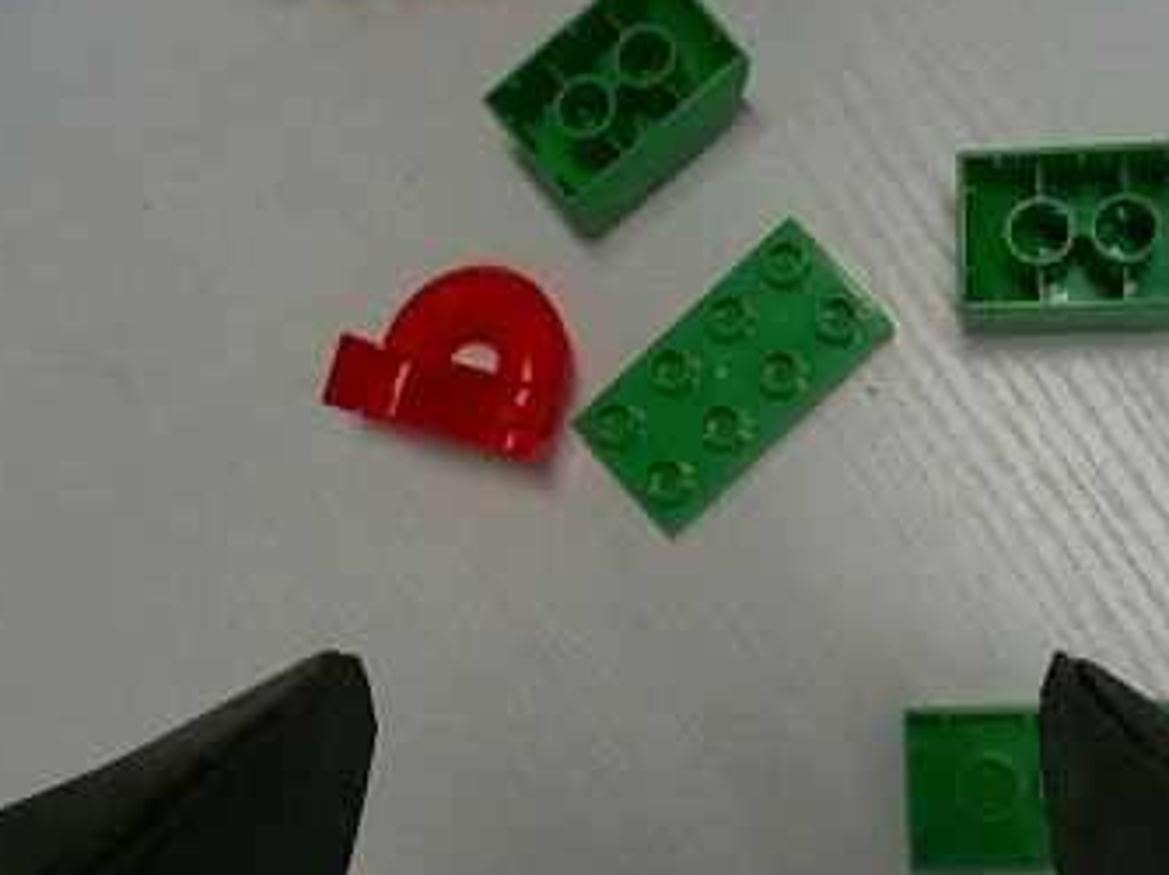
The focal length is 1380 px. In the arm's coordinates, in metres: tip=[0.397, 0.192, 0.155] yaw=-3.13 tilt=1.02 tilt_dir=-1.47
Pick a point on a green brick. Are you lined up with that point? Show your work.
Green brick: pixel (607, 113)
Spot straight below the gripper: (830, 703)
Error right in the picture ≈ -0.046 m
Error up in the picture ≈ 0.125 m
Picture right, in the arm's axes = (cos(yaw), sin(yaw)) = (cos(-3.13), sin(-3.13)) = (-1.000, -0.012)
Picture up, in the arm's axes = (-sin(yaw), cos(yaw)) = (0.012, -1.000)
Move = error right × picture right + error up × picture up = -0.046 × (-1.000, -0.012) + 0.125 × (0.012, -1.000) = (0.048, -0.124) m
Goal = tip + move = (0.397, 0.192) + (0.048, -0.124) = (0.445, 0.068) m
Length of the move = √(0.048² + (-0.124)²) = 0.133 m
Lined up (within 0.02 m)? 0.133 ≥ 0.02, so no
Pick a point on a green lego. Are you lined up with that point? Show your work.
Green lego: pixel (747, 362)
Spot straight below the gripper: (830, 703)
Error right in the picture ≈ -0.015 m
Error up in the picture ≈ 0.069 m
Picture right, in the arm's axes = (cos(yaw), sin(yaw)) = (cos(-3.13), sin(-3.13)) = (-1.000, -0.012)
Picture up, in the arm's axes = (-sin(yaw), cos(yaw)) = (0.012, -1.000)
Move = error right × picture right + error up × picture up = -0.015 × (-1.000, -0.012) + 0.069 × (0.012, -1.000) = (0.016, -0.069) m
Goal = tip + move = (0.397, 0.192) + (0.016, -0.069) = (0.413, 0.123) m
Length of the move = √(0.016² + (-0.069)²) = 0.071 m
Lined up (within 0.02 m)? 0.071 ≥ 0.02, so no
